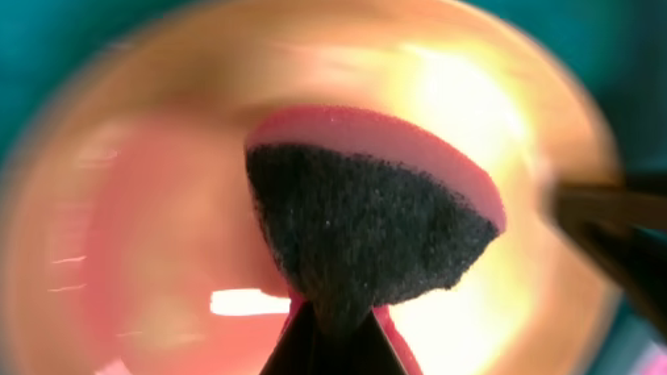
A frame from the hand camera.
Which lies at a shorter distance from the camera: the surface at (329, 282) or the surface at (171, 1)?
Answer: the surface at (329, 282)
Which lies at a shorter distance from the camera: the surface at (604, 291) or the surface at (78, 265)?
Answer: the surface at (78, 265)
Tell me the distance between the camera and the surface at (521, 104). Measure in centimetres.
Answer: 13.5 cm
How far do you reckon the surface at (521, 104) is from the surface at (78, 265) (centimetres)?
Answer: 14.7 cm
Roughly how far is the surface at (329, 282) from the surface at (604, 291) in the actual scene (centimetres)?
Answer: 13.6 cm
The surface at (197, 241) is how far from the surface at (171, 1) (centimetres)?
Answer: 7.0 cm
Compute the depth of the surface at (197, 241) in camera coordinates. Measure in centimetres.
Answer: 13.4 cm
